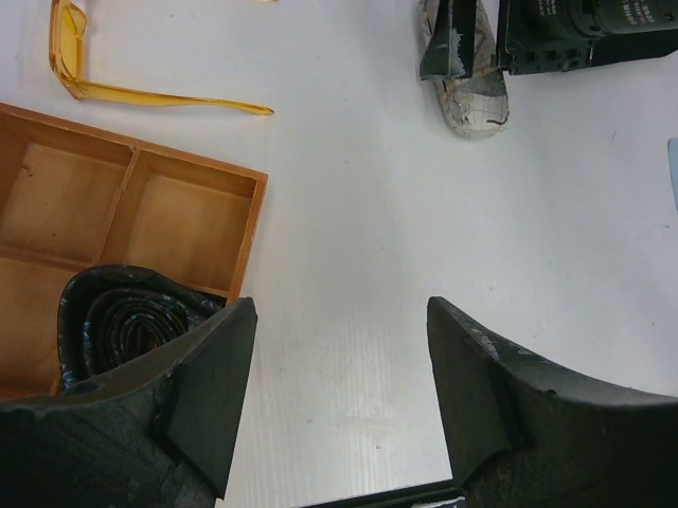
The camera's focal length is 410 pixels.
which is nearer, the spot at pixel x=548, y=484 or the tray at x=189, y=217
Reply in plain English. Looks like the spot at pixel x=548, y=484.
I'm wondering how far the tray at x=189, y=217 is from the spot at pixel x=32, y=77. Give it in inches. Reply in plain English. Close to 6.2 inches.
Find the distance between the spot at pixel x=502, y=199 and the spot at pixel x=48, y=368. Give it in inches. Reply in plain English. Somewhere around 15.2 inches.
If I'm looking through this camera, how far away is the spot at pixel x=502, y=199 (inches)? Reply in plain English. 15.3 inches from the camera.
